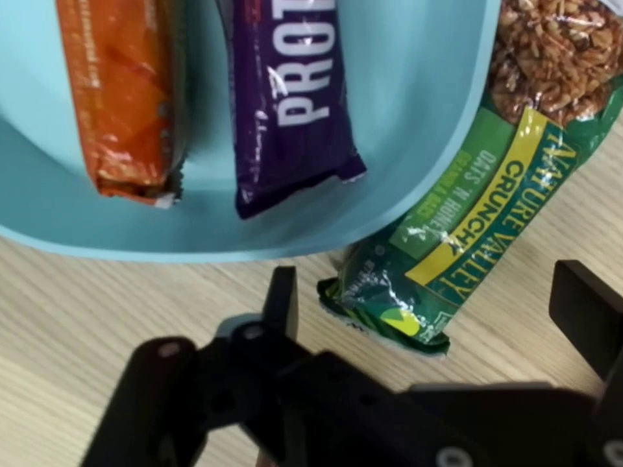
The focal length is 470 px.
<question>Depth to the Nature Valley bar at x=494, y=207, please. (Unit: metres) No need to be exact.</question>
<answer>Approximately 0.15 m.</answer>
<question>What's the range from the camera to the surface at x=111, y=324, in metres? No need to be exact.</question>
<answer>Its depth is about 0.21 m.</answer>
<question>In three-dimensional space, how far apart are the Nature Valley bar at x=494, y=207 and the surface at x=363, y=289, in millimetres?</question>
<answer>Around 50 mm.</answer>
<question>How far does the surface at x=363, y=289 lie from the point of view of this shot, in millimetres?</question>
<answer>It's 161 mm away.</answer>
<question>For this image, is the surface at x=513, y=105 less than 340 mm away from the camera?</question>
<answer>yes</answer>
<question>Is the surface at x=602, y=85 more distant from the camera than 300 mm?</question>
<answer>no</answer>
